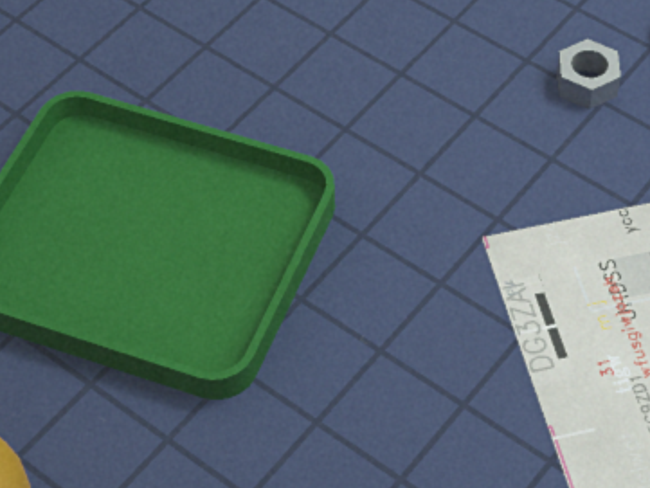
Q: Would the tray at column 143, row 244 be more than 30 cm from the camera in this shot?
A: yep
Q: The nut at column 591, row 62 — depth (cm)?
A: ~73.9 cm
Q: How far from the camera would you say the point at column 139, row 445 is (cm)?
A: ~64.0 cm
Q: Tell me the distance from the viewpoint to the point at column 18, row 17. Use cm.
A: ~77.3 cm
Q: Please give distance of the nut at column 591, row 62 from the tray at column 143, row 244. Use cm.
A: ~21.5 cm
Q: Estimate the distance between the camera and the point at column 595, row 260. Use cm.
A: ~68.3 cm
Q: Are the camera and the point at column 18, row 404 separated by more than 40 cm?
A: yep
